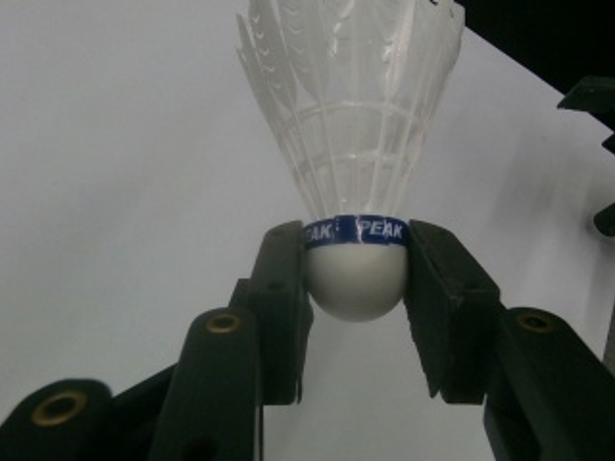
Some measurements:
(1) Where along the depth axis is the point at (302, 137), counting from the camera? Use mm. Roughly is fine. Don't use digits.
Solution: One hundred two millimetres
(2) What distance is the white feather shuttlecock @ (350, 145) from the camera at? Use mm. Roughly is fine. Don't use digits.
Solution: Ninety-seven millimetres
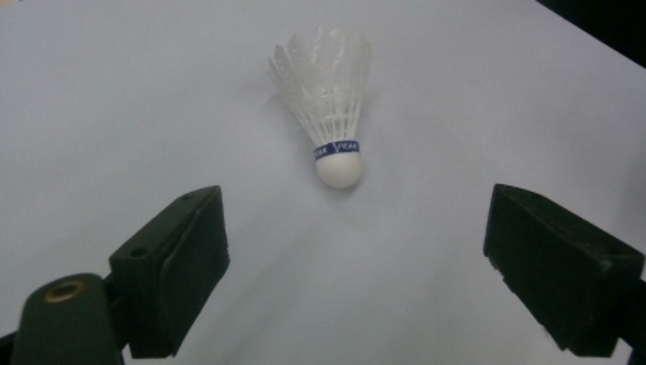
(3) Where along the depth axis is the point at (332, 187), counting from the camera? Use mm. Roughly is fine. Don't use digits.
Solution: One hundred ninety-four millimetres
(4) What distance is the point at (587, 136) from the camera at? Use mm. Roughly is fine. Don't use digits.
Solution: Two hundred sixty-five millimetres
